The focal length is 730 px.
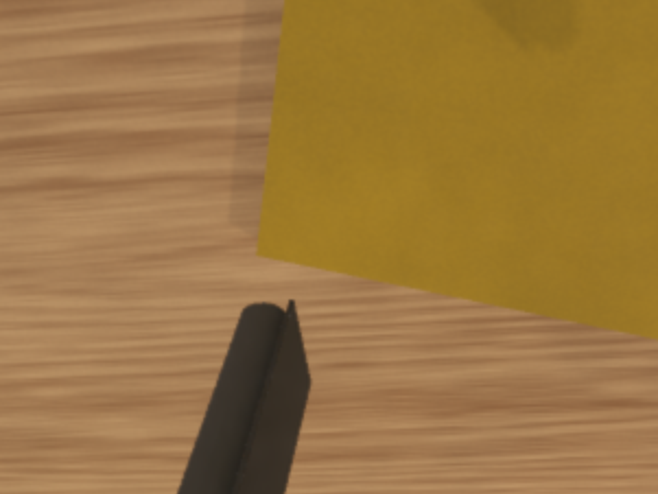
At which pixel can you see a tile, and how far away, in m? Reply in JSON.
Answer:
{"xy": [580, 16], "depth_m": 0.094}

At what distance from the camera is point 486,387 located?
15.6 centimetres

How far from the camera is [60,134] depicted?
0.426 ft

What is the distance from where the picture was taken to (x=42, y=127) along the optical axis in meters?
0.13

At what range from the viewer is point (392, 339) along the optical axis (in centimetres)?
15.0

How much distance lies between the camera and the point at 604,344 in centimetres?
14.1

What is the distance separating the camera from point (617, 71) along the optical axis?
98mm
